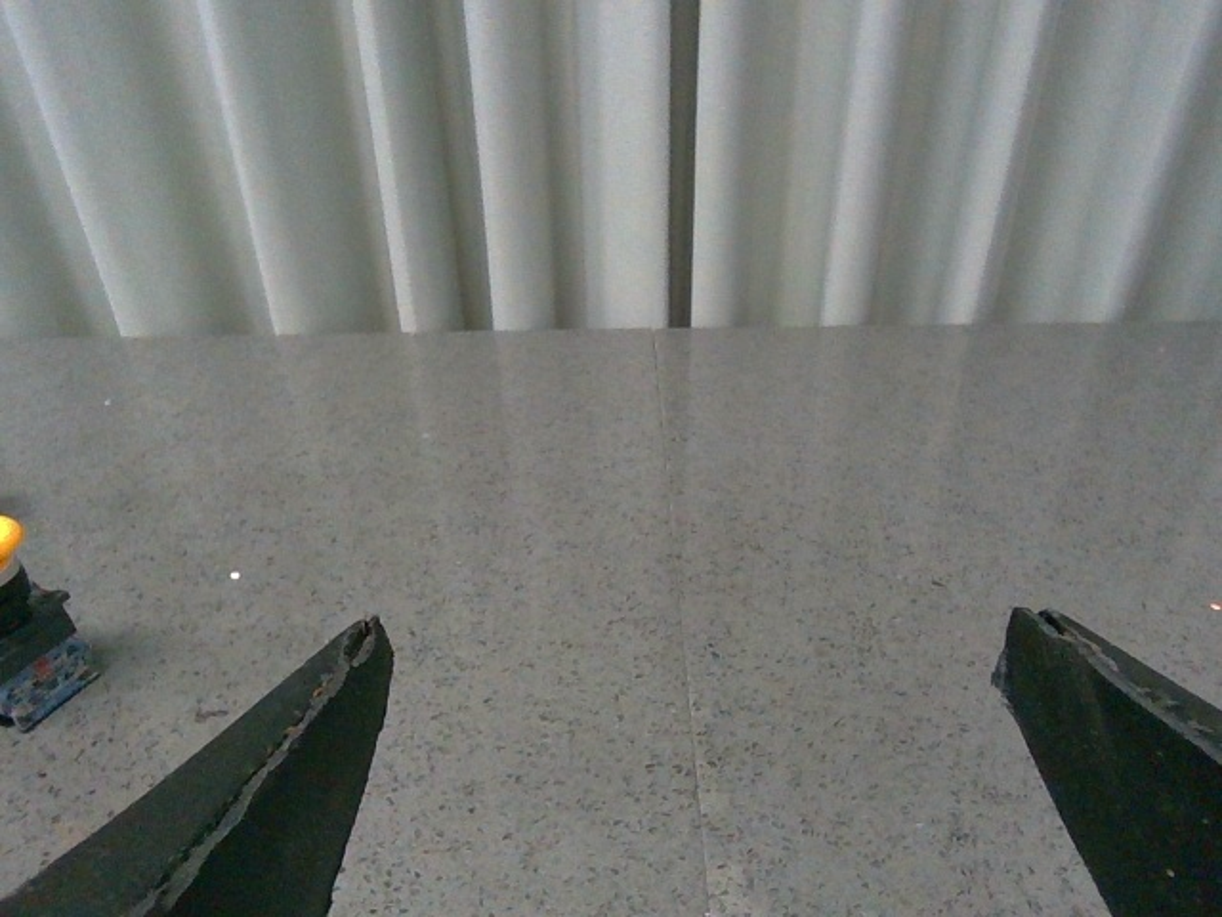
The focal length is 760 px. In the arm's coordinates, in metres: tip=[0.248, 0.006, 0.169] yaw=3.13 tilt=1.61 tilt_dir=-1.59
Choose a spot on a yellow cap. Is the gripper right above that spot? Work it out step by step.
Yellow cap: pixel (10, 530)
Where the gripper would land: below the image
Gap right in the image: about -0.232 m
Gap up in the image: about 0.156 m
Image right, in the arm's axes = (cos(yaw), sin(yaw)) = (cos(3.13), sin(3.13)) = (-1.000, 0.012)
Image up, in the arm's axes = (-sin(yaw), cos(yaw)) = (-0.012, -1.000)
Move = gap right * image right + gap up * image up = -0.232 * (-1.000, 0.012) + 0.156 * (-0.012, -1.000) = (0.230, -0.159) m
New position = tip + move = (0.248, 0.006) + (0.230, -0.159) = (0.478, -0.153) m
Distance to move = sqrt(0.230^2 + (-0.159)^2) = 0.280 m
Lined up (within 0.02 m)? 0.280 >= 0.02, so no
